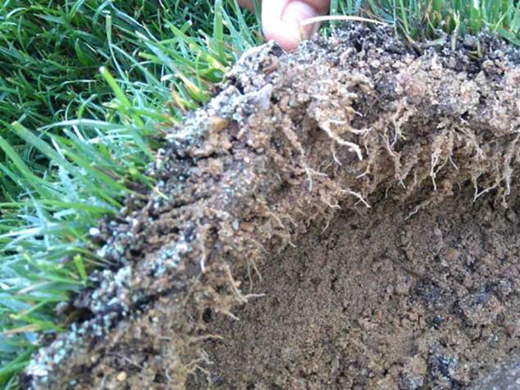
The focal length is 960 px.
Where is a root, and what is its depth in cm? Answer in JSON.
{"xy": [340, 141], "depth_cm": 40.8}
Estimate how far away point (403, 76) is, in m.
0.425
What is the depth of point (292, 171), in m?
0.416
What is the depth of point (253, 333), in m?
0.452
